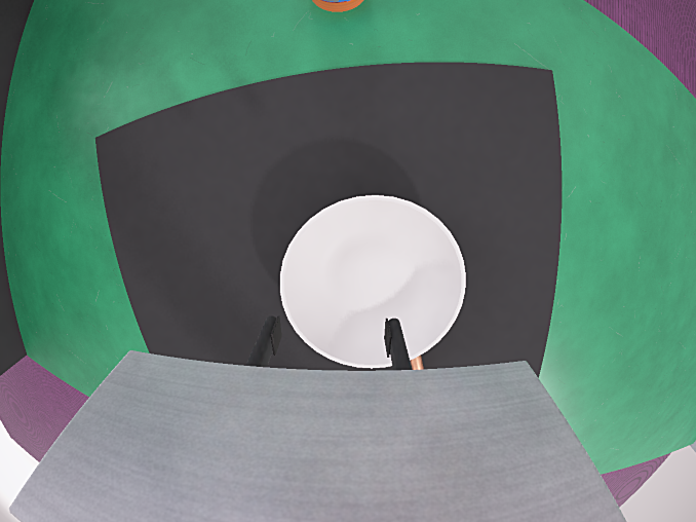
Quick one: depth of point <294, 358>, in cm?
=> Around 26.4 cm.
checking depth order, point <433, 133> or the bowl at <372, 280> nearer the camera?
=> Point <433, 133> is closer.
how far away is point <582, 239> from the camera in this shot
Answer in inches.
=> It's roughly 8.8 in from the lens.
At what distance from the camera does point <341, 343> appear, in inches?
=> Depth: 9.2 in.
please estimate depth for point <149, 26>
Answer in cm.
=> I'd estimate 17.8 cm.
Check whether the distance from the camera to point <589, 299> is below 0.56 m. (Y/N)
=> Y
